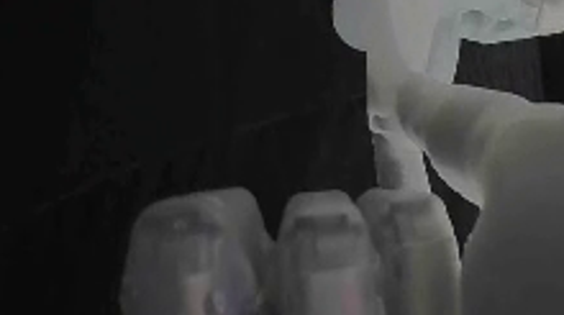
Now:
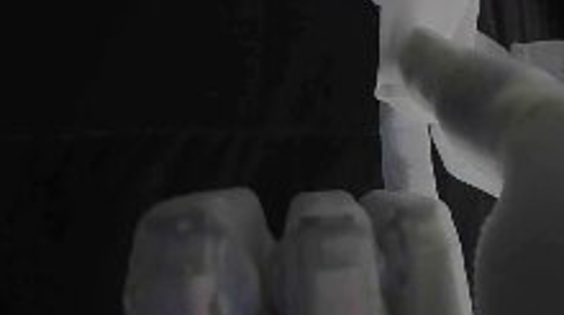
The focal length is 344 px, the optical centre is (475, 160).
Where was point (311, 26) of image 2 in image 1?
[264, 13]
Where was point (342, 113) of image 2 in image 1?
[309, 88]
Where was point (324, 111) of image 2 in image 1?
[291, 91]
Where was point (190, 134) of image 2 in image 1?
[167, 155]
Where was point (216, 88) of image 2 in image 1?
[183, 103]
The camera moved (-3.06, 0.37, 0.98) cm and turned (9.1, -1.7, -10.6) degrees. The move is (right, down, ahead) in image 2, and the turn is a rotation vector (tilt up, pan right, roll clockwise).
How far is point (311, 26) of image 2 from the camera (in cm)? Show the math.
Match in image 1: (264, 13)
Lens distortion: too large to triangulate
Depth by eye ≈ 56.8 cm
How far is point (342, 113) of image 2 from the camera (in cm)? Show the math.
Match in image 1: (309, 88)
Lens distortion: too large to triangulate
Depth by eye ≈ 65.8 cm
